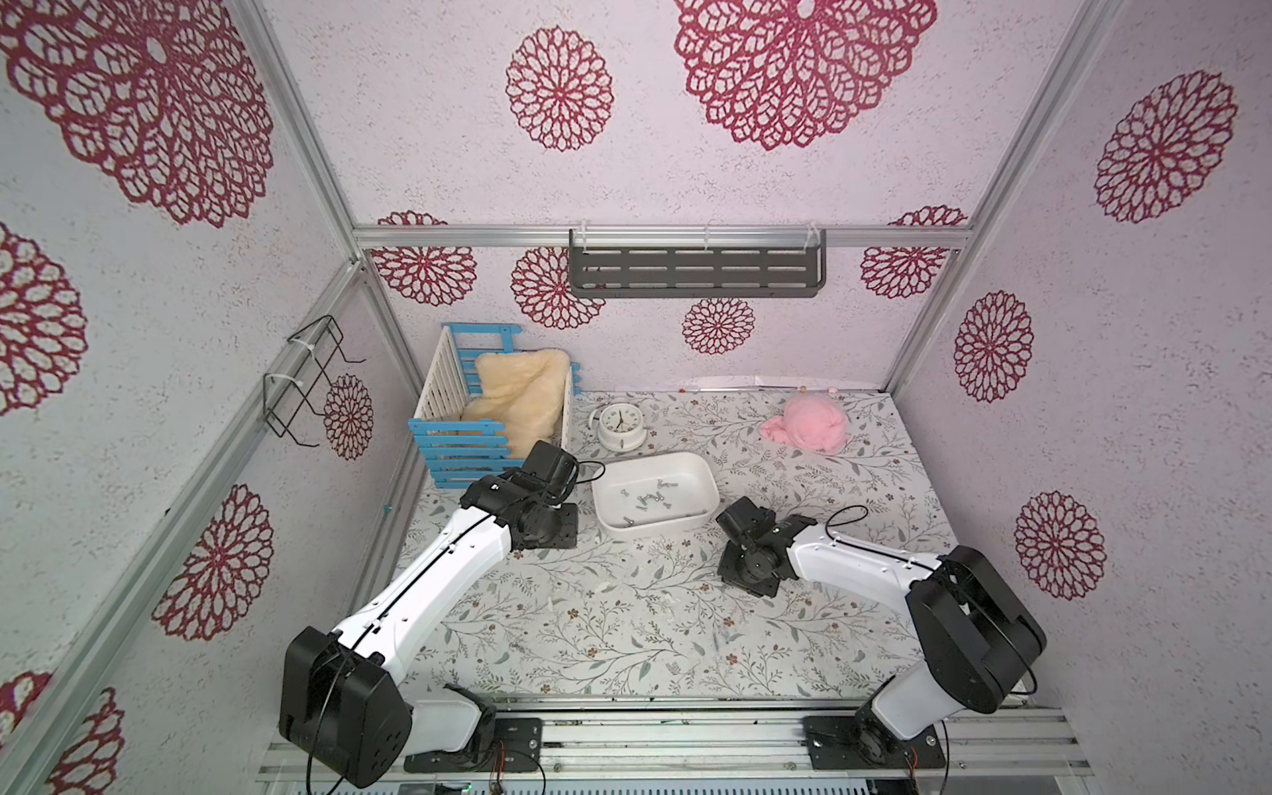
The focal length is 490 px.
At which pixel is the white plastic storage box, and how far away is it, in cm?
(634, 496), 104.2 cm
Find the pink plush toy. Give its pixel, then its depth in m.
(813, 421), 1.073 m
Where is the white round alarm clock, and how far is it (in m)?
(618, 426), 1.115 m
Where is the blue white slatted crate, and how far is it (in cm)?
(453, 448), 110.4 cm
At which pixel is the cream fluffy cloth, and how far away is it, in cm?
(525, 391), 111.1 cm
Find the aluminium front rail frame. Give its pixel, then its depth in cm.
(707, 744), 76.7 cm
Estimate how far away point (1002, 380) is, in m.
0.910
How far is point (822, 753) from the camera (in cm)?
74.4
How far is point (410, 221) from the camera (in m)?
0.940
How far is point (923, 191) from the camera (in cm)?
90.7
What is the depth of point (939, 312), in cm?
106.8
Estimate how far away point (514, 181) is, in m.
0.893
